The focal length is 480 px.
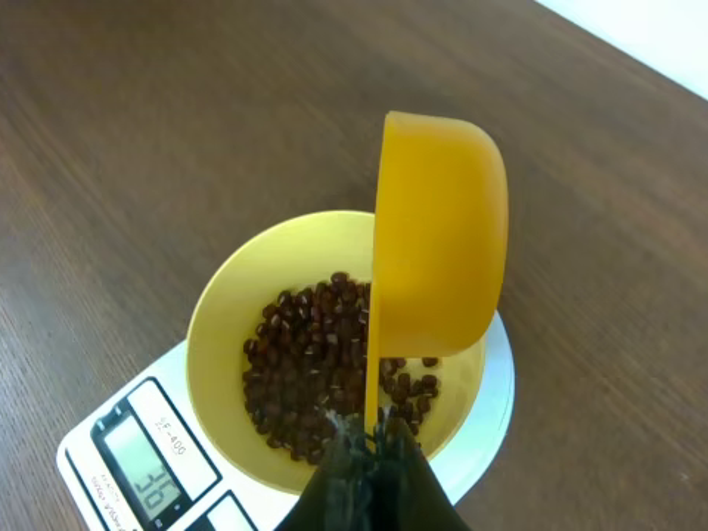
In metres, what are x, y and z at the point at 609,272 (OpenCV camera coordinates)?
(0.161, 0.004, 0.291)

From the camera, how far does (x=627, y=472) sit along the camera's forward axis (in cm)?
23.6

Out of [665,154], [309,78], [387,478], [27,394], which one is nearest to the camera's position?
[387,478]

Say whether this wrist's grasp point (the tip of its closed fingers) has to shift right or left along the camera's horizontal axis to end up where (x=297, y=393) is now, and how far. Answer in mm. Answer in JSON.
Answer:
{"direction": "left", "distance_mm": 31}

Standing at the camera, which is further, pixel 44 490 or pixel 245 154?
pixel 245 154

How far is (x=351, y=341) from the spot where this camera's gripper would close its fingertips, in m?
0.13

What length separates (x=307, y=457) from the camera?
205mm

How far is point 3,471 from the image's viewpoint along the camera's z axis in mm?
261

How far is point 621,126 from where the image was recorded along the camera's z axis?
34.8cm

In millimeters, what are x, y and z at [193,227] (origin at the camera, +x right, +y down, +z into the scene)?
(-107, -25, 329)

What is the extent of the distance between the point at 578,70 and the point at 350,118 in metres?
0.19

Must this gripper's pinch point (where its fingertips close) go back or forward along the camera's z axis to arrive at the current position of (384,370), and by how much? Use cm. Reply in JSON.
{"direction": "forward", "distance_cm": 13.0}

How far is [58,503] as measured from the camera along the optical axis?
0.25 meters

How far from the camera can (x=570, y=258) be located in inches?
11.71

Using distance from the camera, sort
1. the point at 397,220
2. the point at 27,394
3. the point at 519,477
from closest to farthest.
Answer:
the point at 397,220 < the point at 519,477 < the point at 27,394

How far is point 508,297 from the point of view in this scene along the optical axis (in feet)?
0.94

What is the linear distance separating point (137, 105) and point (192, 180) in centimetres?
9.8

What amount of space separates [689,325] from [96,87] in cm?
46.9

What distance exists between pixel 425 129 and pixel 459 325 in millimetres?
48

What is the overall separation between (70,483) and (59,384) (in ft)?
0.21

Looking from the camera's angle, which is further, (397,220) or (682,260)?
(682,260)

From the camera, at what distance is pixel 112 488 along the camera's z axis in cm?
23.6

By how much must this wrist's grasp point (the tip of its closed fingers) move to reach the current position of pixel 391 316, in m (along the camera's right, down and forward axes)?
(0.004, -0.023, 0.014)

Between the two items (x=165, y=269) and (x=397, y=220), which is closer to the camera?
(x=397, y=220)

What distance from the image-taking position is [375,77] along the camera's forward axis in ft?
1.28

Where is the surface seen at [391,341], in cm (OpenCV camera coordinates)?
(0.9, 1.7, 11.0)
